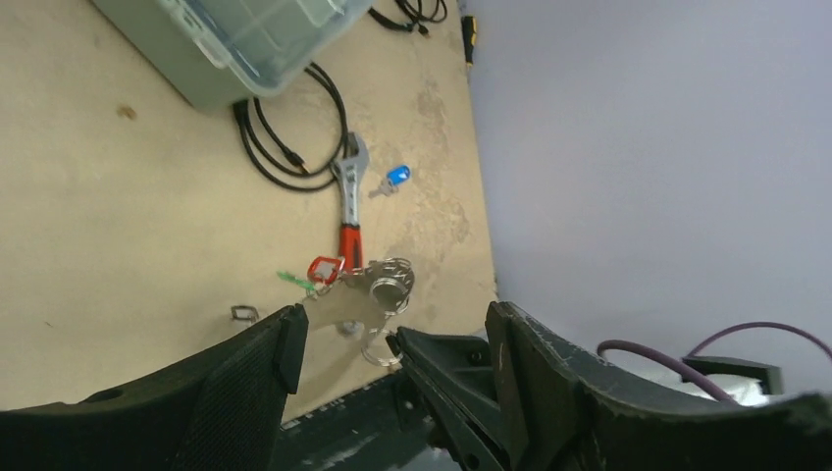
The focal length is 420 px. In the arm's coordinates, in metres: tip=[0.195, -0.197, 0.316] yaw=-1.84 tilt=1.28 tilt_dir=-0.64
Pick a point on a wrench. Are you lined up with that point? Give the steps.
Wrench: pixel (347, 167)
Going straight down, the gripper lands at: (114, 331)
Gap right in the picture ≈ 0.211 m
Gap up in the picture ≈ 0.212 m
Picture right, in the arm's axes = (cos(yaw), sin(yaw)) = (cos(-1.84), sin(-1.84)) = (-0.266, -0.964)
Picture up, in the arm's axes = (-sin(yaw), cos(yaw)) = (0.964, -0.266)
Move = gap right × picture right + gap up × picture up = 0.211 × (-0.266, -0.964) + 0.212 × (0.964, -0.266) = (0.148, -0.260) m
Target = tip + move = (0.195, -0.197) + (0.148, -0.260) = (0.343, -0.457) m
Length of the move = √(0.148² + (-0.260)²) = 0.299 m
Lined up (within 0.02 m)? 0.299 ≥ 0.02, so no
